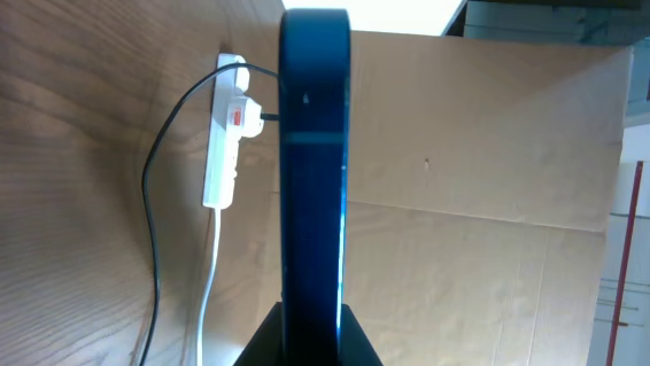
Euclidean the spot at pixel 229,110–the spot at pixel 432,348 (cm) = 76
the spot at pixel 619,250 depth (from camera) (cm) = 283
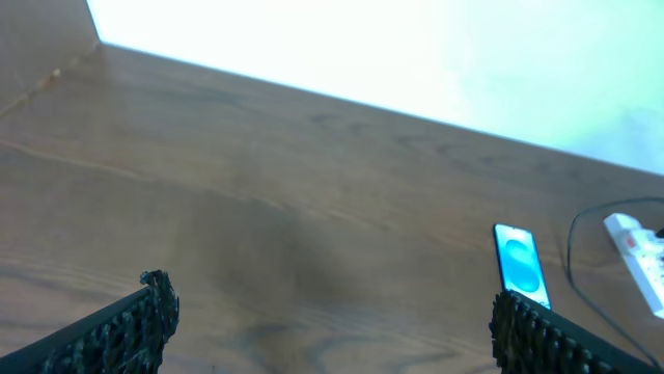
Euclidean the spot at pixel 219,78–the spot at pixel 261,206 (cm) = 37
the spot at pixel 285,198 depth (from camera) (cm) = 58
